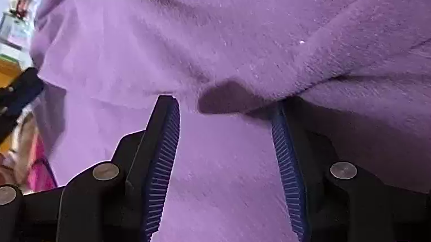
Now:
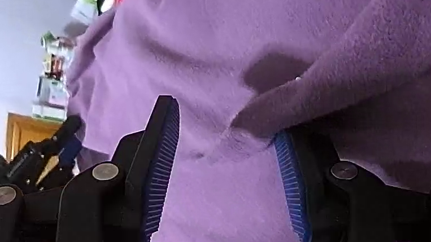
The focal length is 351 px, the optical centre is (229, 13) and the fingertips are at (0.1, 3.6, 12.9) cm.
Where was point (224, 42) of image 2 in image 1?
out of view
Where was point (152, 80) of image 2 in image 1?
[133, 17]
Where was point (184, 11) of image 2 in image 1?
out of view
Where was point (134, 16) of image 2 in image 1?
out of view
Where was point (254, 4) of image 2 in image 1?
out of view
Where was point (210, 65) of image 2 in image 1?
[198, 9]
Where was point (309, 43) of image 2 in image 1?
[305, 0]
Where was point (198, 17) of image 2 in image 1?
out of view
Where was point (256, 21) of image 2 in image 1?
out of view
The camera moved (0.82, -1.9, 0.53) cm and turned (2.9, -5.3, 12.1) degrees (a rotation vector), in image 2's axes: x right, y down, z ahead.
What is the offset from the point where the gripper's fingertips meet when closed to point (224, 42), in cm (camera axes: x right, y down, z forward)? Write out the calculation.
Same point in image 1: out of view, so can't triangulate
Estimated depth ~ 16.4 cm
Right of the camera = (x - centre x) * depth / focal length = (224 - 229) * 16.4 / 351 = -0.2 cm
Down from the camera = (y - centre y) * depth / focal length = (42 - 13) * 16.4 / 351 = 1.4 cm
From the fingertips = (right, down, depth) - fingertips = (-0.2, 1.4, 16.4) - (0.1, 3.6, 12.9) = (-0.3, -2.2, 3.5) cm
Is that point where the fingertips would close? no
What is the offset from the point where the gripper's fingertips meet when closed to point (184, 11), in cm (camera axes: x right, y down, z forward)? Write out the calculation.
Same point in image 1: out of view, so can't triangulate
Estimated depth ~ 19.3 cm
Right of the camera = (x - centre x) * depth / focal length = (184 - 229) * 19.3 / 351 = -2.5 cm
Down from the camera = (y - centre y) * depth / focal length = (11 - 13) * 19.3 / 351 = -0.1 cm
From the fingertips = (right, down, depth) - fingertips = (-2.5, -0.1, 19.3) - (0.1, 3.6, 12.9) = (-2.6, -3.7, 6.4) cm
Is that point where the fingertips would close? no
